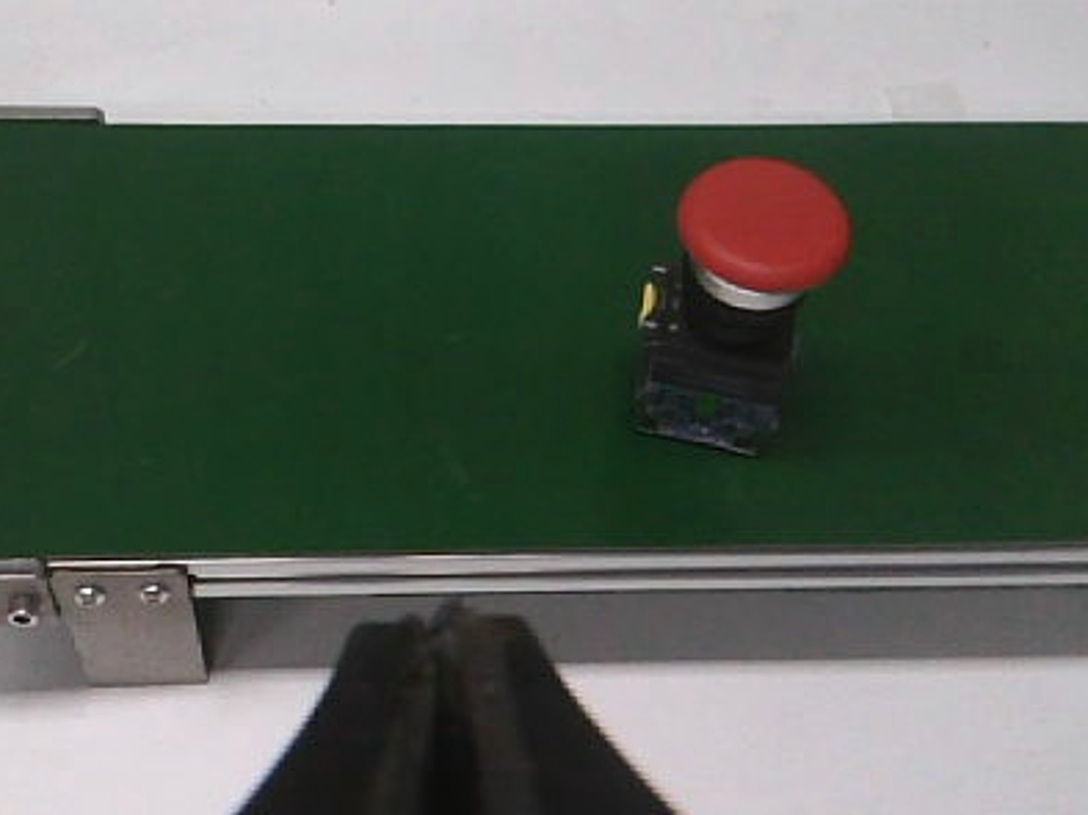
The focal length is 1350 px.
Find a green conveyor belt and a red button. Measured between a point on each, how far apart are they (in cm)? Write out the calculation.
Green conveyor belt: at (81, 338), depth ≈ 36.6 cm
Red button: at (763, 225), depth ≈ 31.0 cm
Offset in the image plane ≈ 17.2 cm
Depth offset = 36.6 - 31.0 = 5.6 cm
Total distance = √(offset in the image plane² + depth offset²) = √(17.2² + 5.6²) = 18.1 cm
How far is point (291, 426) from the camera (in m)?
0.353
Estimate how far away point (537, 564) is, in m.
0.337
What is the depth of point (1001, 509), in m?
0.346
